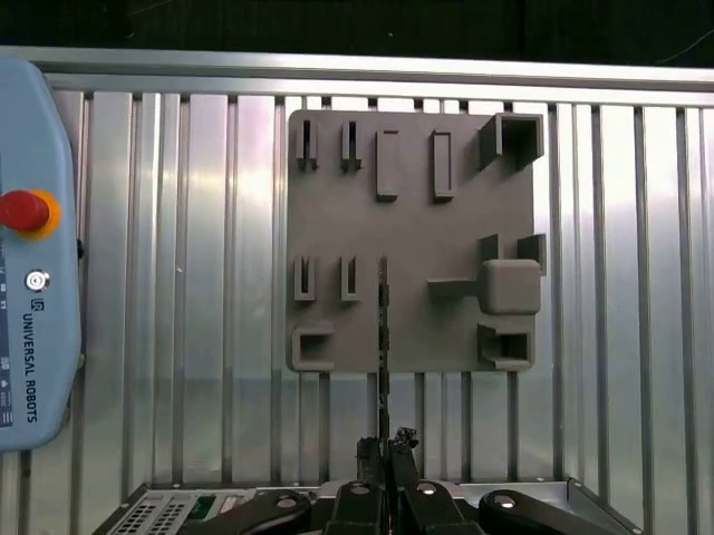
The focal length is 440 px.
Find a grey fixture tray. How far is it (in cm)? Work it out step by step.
Location: (430, 192)
Edge pixels: (415, 371), (418, 113)
Apparent size = sqrt((418 - 415)**2 + (371 - 113)**2) = 258 px
Actual size ~ 21.6 cm
Distance from the camera = focal length * actual size / apparent size = 440 * 21.6 / 258 = 36.8 cm
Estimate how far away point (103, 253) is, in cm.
35.9
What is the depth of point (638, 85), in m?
0.393
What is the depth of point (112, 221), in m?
0.361
